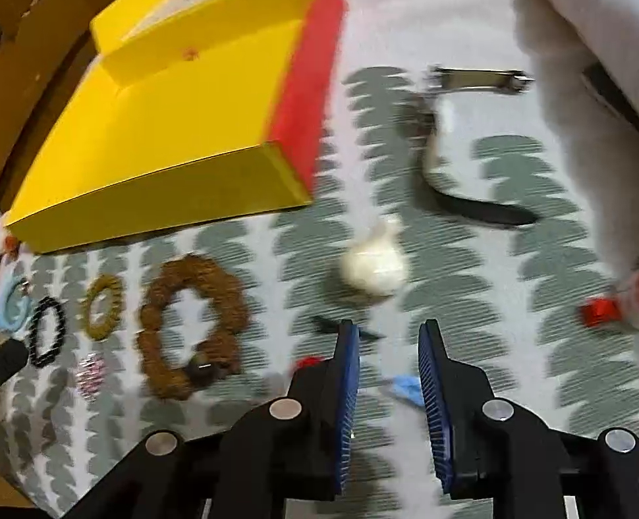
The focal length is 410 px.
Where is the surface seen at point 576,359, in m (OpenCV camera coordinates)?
(0.119, 0.050, 0.162)

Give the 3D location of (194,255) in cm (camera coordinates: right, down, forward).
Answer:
(-8.1, -0.2, 25.4)

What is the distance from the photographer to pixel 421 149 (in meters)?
0.238

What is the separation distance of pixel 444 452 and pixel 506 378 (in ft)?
0.394

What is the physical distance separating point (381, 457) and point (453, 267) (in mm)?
104

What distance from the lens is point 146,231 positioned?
293 millimetres

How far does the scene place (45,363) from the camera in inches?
12.07

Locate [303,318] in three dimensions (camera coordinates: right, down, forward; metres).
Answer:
(-0.009, 0.033, 0.227)

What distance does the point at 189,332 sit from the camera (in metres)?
0.257

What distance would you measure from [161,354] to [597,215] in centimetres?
28.1

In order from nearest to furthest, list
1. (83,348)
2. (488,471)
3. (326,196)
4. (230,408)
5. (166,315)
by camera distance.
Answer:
(488,471) < (230,408) < (326,196) < (166,315) < (83,348)

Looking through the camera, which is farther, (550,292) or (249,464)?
(550,292)

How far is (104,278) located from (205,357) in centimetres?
15.5

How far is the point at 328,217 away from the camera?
238 millimetres

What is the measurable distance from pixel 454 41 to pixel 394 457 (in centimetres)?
29.9

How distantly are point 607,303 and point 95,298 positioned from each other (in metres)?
0.367

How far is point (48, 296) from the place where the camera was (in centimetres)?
33.6

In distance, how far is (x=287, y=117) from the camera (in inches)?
8.36

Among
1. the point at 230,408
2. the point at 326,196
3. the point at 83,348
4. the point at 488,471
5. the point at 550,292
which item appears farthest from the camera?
the point at 83,348

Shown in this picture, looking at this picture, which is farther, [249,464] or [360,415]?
[360,415]

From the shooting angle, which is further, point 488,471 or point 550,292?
point 550,292

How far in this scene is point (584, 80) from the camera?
0.229 m

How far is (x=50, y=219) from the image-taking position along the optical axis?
0.975ft
